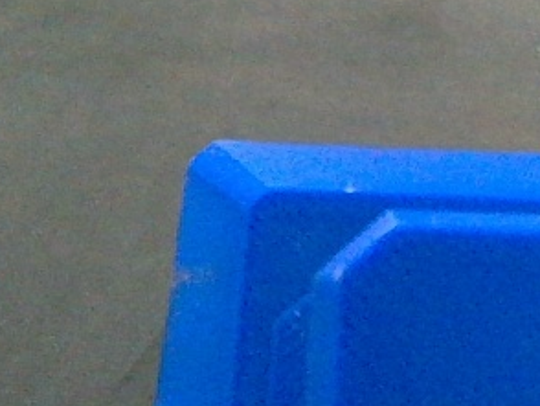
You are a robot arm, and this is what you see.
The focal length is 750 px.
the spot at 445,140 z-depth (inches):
21
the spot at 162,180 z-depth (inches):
20
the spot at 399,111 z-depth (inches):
22
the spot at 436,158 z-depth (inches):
3
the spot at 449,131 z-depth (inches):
21
